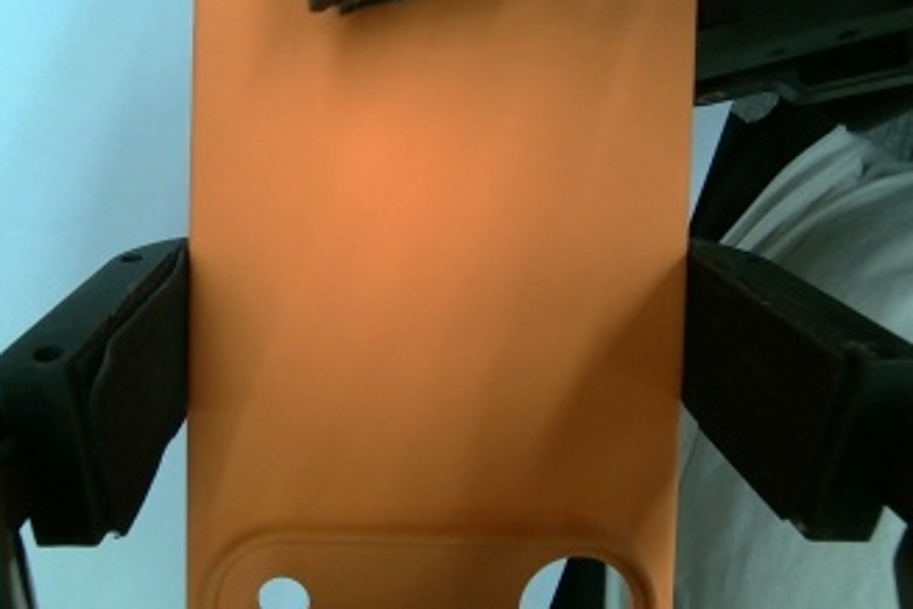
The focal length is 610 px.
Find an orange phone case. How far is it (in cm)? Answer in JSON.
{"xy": [439, 138], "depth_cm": 8.4}
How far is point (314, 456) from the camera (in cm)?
8.5
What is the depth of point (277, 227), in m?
0.084
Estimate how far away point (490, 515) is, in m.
0.085
